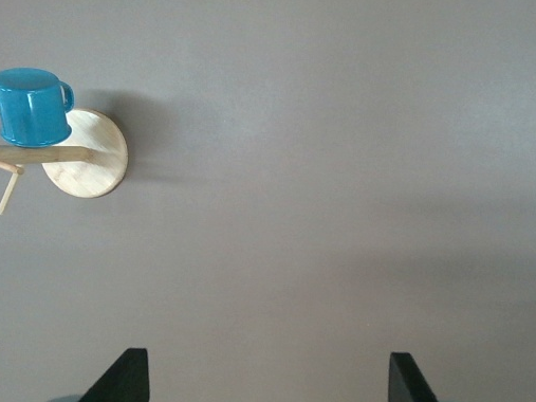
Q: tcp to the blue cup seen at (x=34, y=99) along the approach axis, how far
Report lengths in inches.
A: Roughly 12.0 in
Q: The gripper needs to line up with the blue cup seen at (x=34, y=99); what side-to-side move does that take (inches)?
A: 11.1 in to the left
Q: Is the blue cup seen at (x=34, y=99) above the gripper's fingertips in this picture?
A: Yes
